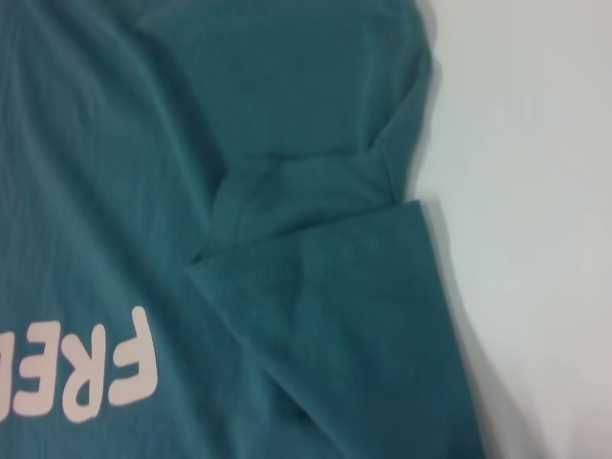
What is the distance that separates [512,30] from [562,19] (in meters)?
0.021

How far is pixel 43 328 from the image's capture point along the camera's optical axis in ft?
1.159

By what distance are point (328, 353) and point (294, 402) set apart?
0.027 metres

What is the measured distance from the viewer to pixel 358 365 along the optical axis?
242 millimetres

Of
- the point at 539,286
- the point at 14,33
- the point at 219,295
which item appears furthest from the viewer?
the point at 14,33

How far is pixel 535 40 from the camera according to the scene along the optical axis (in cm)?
25.2

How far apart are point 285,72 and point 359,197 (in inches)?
3.74

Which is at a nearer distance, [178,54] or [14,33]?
[178,54]

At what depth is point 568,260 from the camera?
0.220 metres

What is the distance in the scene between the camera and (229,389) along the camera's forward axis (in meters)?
0.274

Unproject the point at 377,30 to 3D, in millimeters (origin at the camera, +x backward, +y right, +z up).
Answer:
(-292, 33, 102)

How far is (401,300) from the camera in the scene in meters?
0.245

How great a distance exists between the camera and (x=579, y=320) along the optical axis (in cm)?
21.2

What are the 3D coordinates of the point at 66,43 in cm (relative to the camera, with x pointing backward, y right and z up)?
(-43.3, -18.1, 14.0)

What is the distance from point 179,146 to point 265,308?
12.5cm

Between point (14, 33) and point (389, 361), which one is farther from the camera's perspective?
point (14, 33)

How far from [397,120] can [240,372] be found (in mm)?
138

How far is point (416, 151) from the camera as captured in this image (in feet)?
0.870

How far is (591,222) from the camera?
0.722 ft

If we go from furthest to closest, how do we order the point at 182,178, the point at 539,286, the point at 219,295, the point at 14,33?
the point at 14,33, the point at 182,178, the point at 219,295, the point at 539,286

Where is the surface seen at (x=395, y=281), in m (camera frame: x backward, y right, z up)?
(-0.248, 0.036, -0.021)

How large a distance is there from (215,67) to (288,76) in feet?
0.184
